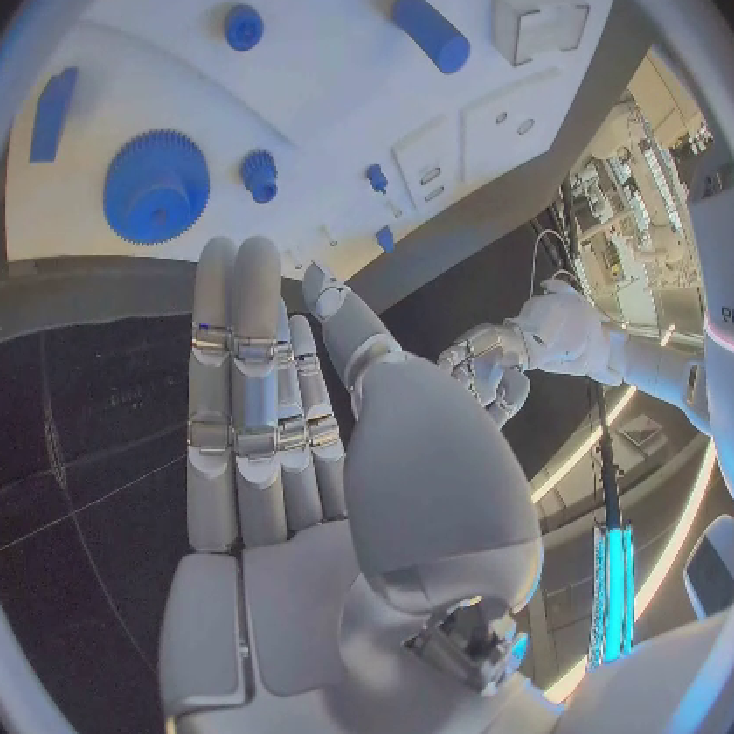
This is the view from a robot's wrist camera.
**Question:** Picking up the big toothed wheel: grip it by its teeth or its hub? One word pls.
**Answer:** Hub

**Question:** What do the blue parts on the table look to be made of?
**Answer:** They look like plastic, possibly 3D printed.

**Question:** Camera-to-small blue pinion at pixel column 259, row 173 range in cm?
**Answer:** 11.4

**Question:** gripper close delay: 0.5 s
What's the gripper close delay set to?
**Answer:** 0.5 s

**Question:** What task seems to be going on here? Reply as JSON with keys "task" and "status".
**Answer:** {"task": "handling or assembling parts laid out on a table", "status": "hand open, nothing grasped"}

